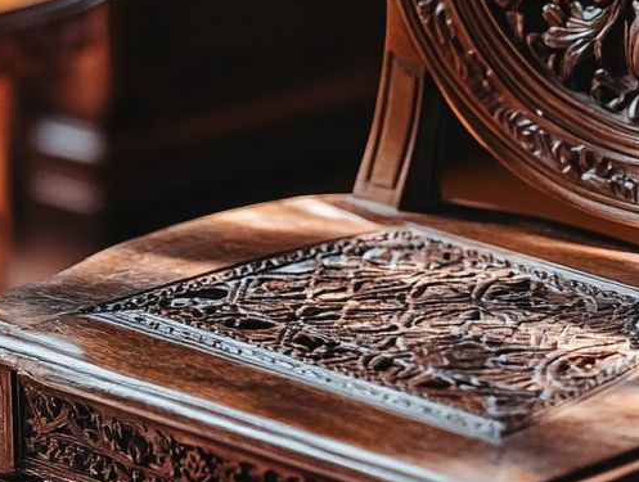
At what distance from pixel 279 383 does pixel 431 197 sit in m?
0.43

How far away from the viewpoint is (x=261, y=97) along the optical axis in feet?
13.2

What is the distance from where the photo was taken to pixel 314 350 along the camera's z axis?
1.64m

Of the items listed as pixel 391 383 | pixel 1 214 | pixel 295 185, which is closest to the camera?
pixel 391 383

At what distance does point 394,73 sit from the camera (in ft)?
6.43

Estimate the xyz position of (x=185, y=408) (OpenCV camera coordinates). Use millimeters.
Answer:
(-90, 113, 1563)

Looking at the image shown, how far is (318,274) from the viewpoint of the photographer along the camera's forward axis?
1.80m

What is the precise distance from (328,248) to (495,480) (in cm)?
46

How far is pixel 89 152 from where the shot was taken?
3654 mm

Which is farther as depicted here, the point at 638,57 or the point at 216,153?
the point at 216,153

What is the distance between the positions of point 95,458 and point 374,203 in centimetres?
43

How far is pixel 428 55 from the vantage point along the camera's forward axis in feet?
6.30

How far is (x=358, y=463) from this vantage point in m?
1.48

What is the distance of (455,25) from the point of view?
190cm

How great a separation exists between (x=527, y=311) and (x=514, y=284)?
6 centimetres

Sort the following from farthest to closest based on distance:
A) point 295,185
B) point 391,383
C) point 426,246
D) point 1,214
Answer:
point 295,185
point 1,214
point 426,246
point 391,383

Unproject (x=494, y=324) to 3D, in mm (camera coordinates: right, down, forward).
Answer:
(128, 61, 1706)

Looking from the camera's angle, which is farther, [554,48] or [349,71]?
[349,71]

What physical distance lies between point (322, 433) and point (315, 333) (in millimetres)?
173

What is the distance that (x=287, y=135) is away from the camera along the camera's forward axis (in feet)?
13.2

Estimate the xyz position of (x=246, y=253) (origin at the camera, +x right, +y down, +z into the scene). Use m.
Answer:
(-0.06, 0.01, 1.84)

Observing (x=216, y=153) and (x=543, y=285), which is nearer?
(x=543, y=285)

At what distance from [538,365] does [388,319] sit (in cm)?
13
